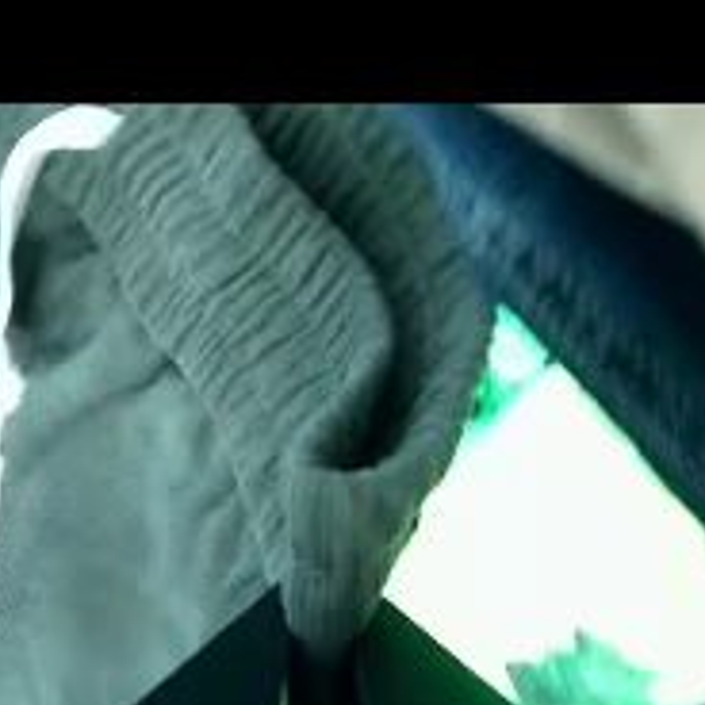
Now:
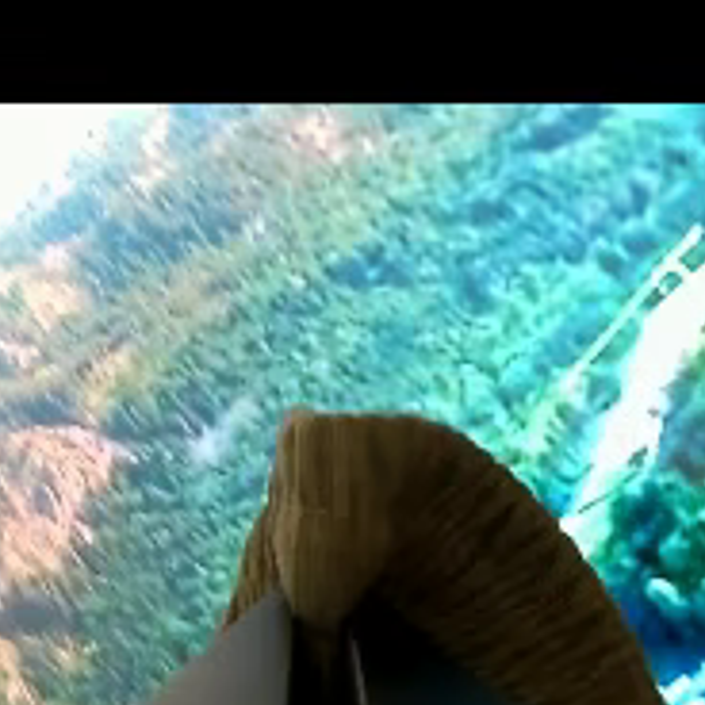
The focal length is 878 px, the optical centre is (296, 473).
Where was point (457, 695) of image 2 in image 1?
on the gripper
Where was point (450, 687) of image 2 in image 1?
on the gripper
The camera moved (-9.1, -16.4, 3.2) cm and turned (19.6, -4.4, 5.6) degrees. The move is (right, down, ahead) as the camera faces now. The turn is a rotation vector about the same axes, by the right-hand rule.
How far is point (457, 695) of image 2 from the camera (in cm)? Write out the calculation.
Match in image 1: it moves with the camera, so can't triangulate
Estimated depth ≈ 11.4 cm
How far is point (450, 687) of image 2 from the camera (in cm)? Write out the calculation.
Match in image 1: it moves with the camera, so can't triangulate
Estimated depth ≈ 11.7 cm
